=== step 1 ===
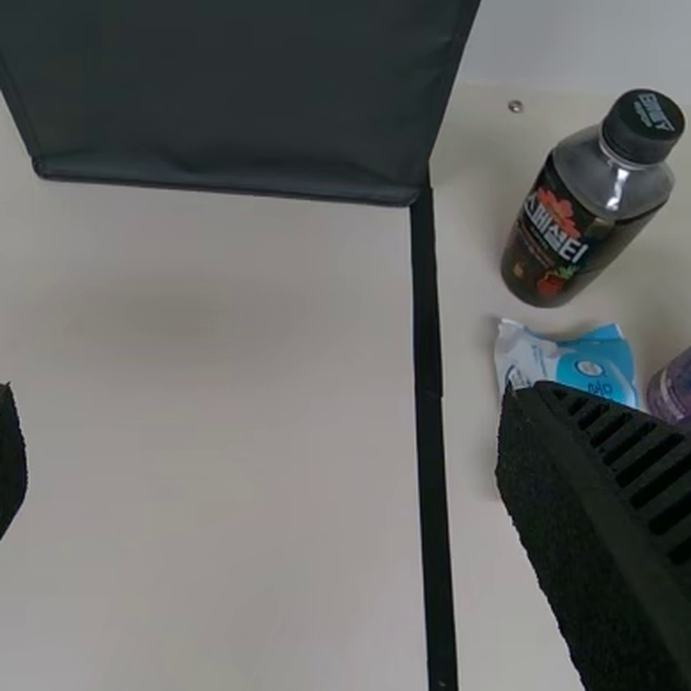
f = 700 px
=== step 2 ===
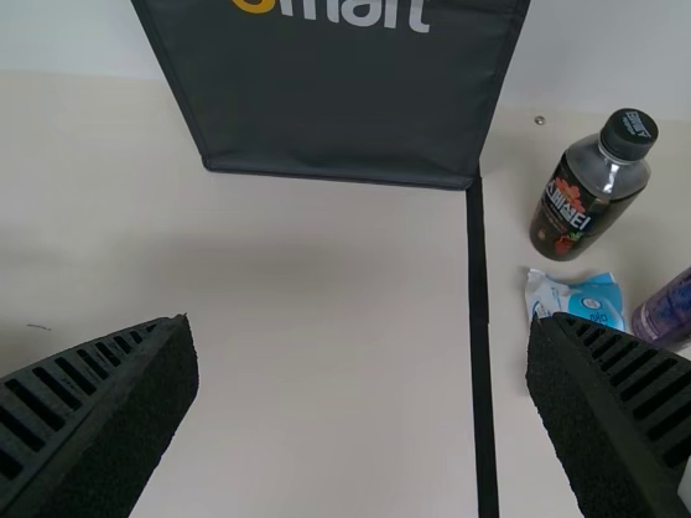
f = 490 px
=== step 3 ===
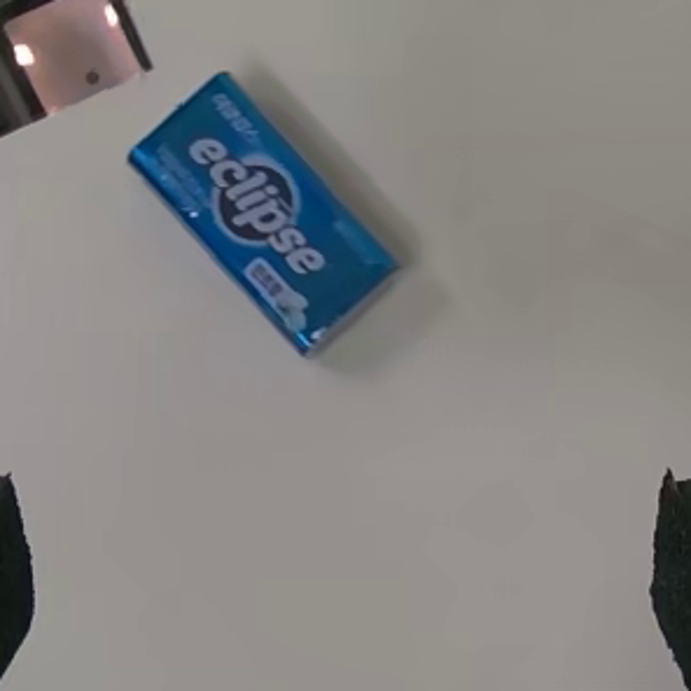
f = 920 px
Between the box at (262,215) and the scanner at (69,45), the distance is 8 centimetres.
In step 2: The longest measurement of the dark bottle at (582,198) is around 16 centimetres.
